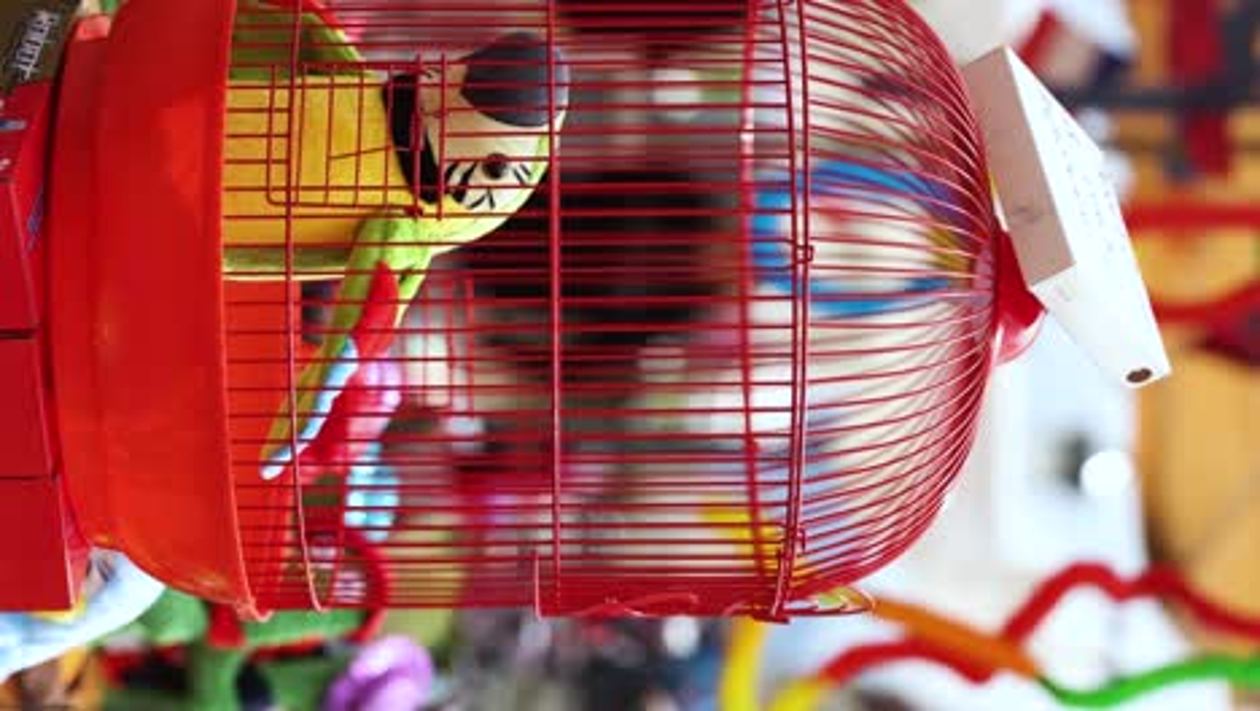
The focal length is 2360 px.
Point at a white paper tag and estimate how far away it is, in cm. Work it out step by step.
Location: (1064, 219)
Opposite edges: (989, 55), (1140, 386)
Size in pixels = sqrt((1140 - 989)**2 + (386 - 55)**2) = 364 px
True size ~ 13.7 cm
Depth = focal length * true size / size in pixels = 2360 * 13.7 / 364 = 88.8 cm
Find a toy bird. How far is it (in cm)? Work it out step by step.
Location: (375, 187)
Opposite edges: (262, 472), (515, 36)
Size in pixels = sqrt((515 - 262)**2 + (472 - 36)**2) = 504 px
True size ~ 18.7 cm
Depth = focal length * true size / size in pixels = 2360 * 18.7 / 504 = 87.6 cm
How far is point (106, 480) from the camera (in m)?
0.853
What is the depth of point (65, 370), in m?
0.842
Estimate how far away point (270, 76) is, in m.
0.885
